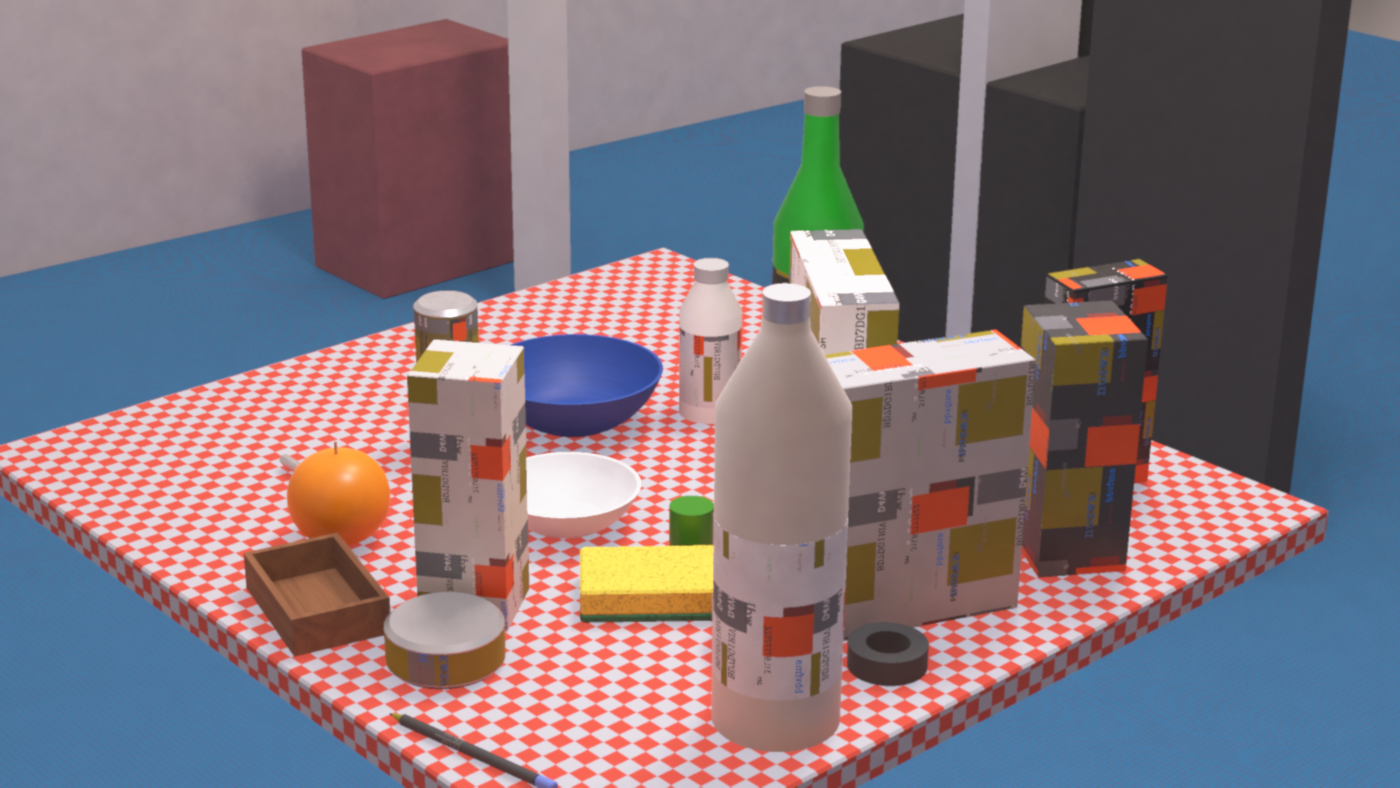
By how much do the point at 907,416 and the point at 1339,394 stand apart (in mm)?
2608

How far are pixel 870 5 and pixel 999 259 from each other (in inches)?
83.14

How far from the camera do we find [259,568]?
1.682 meters

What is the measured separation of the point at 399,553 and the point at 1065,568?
0.514 metres

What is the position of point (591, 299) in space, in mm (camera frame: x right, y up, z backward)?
(-108, 94, -2270)

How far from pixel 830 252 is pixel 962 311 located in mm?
2015

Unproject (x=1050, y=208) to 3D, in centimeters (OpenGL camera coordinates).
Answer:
(55.7, 29.5, -362.0)

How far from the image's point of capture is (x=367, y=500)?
68.81 inches

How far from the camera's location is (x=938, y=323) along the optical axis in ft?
12.720

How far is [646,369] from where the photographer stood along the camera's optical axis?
6.610 ft

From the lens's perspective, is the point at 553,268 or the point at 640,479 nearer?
the point at 640,479

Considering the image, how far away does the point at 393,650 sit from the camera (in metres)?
1.586

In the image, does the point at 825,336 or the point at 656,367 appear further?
the point at 656,367

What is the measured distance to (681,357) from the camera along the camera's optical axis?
6.531 ft

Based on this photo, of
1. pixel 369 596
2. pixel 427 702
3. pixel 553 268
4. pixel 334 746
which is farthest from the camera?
pixel 553 268

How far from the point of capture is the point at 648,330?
2196 mm

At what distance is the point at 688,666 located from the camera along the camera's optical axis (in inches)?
63.66
